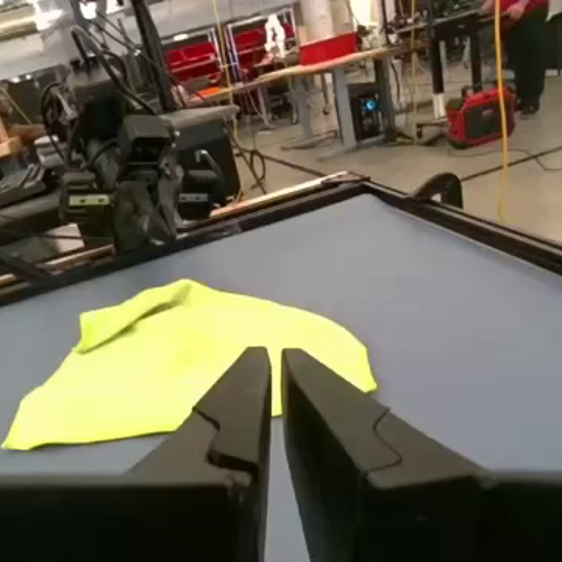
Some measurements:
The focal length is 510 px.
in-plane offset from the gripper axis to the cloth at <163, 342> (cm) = left by 6.8, down by 16.3
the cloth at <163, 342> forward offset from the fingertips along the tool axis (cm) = 33.0
